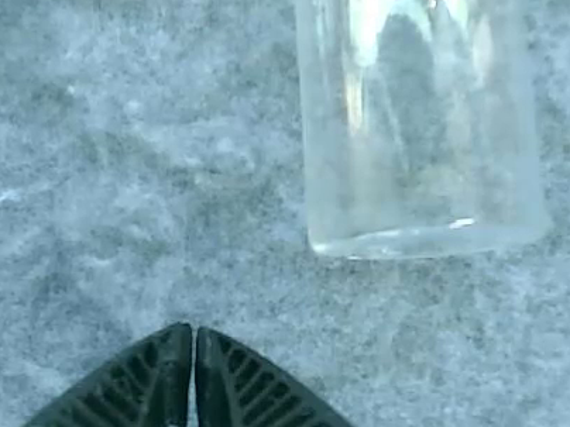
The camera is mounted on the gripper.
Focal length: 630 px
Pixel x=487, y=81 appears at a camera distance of 14.5 cm.
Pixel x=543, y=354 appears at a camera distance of 13.7 cm.
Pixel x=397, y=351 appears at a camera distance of 13.7 cm.
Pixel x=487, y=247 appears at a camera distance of 14.1 cm.
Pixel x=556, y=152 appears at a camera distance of 14.4 cm.
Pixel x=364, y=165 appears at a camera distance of 14.3 cm.
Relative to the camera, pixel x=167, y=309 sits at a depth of 13.7 cm.
